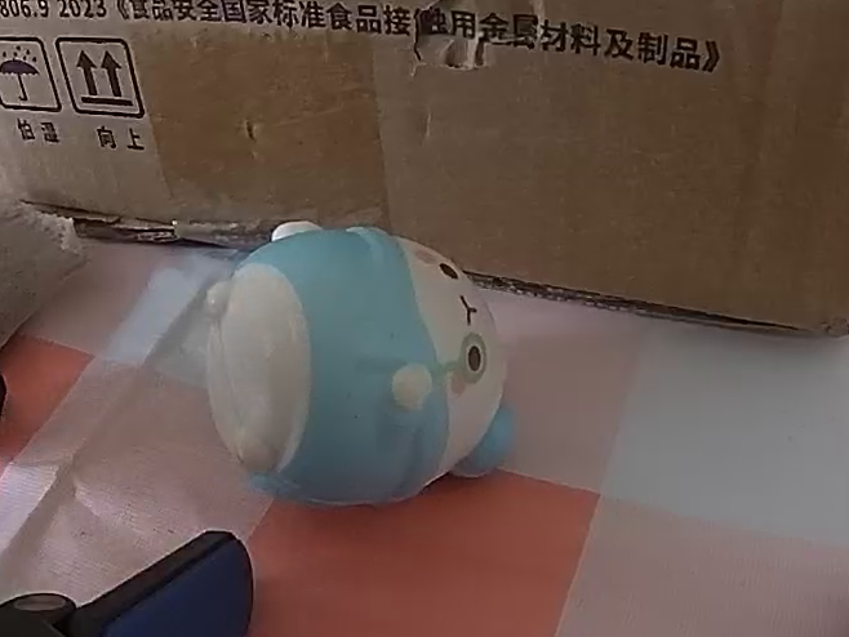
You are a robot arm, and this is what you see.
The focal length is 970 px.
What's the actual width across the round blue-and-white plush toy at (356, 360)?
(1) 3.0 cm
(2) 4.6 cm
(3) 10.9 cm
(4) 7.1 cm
(2)
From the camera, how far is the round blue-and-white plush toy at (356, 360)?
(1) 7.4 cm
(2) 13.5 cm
(2)
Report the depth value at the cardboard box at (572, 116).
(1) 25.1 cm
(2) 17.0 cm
(2)
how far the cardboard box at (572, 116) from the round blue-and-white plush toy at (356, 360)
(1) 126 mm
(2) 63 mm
(2)
